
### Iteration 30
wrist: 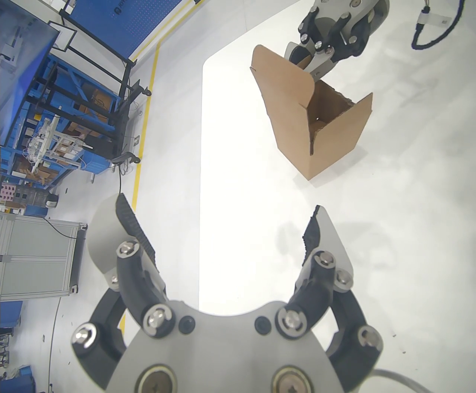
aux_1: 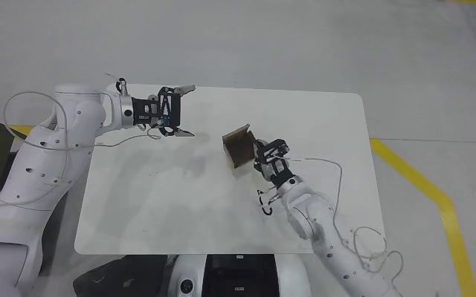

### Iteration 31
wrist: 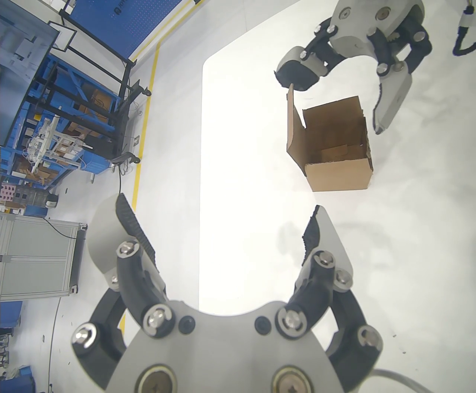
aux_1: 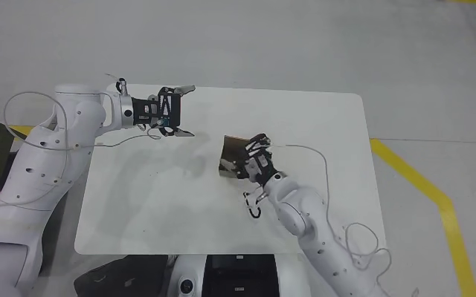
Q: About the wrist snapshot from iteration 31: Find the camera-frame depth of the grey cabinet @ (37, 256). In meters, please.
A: 2.014
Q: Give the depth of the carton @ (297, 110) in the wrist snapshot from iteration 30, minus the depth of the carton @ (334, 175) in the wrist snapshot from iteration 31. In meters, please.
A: -0.095
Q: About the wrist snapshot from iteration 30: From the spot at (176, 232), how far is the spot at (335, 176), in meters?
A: 1.293
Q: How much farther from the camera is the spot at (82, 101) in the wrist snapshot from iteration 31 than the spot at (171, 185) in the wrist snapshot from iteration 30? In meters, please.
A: 0.381
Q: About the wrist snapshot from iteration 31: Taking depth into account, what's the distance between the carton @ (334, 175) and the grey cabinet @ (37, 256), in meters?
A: 3.135
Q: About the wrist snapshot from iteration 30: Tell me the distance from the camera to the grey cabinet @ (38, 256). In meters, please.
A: 2.018
